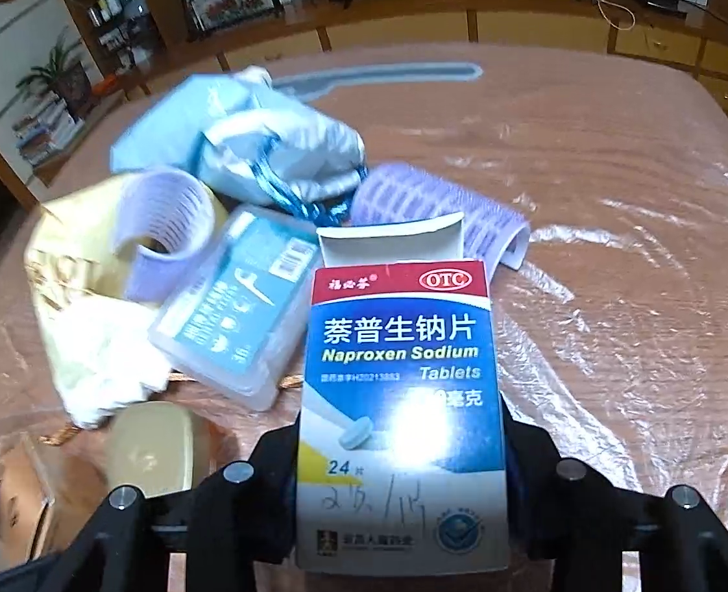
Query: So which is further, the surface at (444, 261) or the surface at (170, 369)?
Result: Farther: the surface at (170, 369)
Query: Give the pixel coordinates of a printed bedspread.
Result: No printed bedspread in view, so I can't say.
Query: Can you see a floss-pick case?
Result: Yep
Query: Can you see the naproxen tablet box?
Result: Yep
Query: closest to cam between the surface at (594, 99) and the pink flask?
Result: This image doesn't seem to have a pink flask in it.
